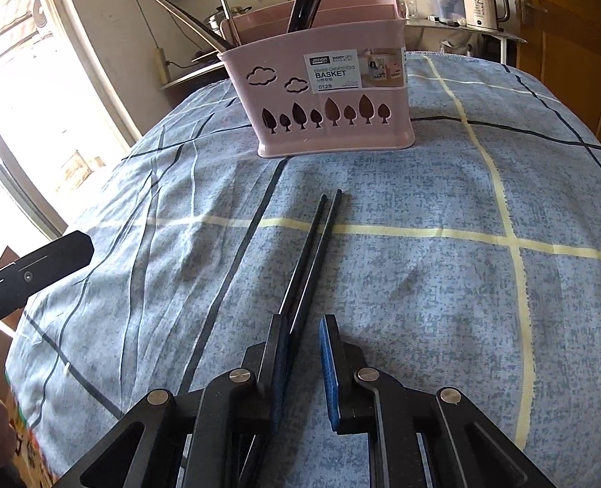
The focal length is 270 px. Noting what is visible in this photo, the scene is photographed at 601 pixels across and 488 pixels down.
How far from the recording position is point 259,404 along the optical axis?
0.067 meters

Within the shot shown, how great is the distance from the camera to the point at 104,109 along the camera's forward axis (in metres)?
0.994

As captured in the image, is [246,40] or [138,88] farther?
[138,88]

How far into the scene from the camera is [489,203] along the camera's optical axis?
144 millimetres

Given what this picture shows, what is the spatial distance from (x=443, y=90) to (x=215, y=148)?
0.291m

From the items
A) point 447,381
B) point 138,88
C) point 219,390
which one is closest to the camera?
point 219,390

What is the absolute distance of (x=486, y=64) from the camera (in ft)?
1.059

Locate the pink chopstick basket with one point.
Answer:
(333, 95)

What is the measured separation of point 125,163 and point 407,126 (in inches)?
17.01

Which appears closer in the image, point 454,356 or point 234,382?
point 234,382

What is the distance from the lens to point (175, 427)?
0.058 m

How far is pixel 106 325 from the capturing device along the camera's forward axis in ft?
0.531

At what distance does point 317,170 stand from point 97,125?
1.669 metres

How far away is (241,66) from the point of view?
17.7cm

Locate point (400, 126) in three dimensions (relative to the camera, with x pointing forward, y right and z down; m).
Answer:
(0.195, 0.082, -0.098)

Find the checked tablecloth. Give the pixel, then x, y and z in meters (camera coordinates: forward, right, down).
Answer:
(434, 278), at (0.125, 0.069, 0.017)

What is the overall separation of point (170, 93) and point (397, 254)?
5.469 ft

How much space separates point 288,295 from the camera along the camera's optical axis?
142 millimetres

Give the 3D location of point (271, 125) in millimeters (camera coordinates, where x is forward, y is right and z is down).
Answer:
(223, -26, -106)
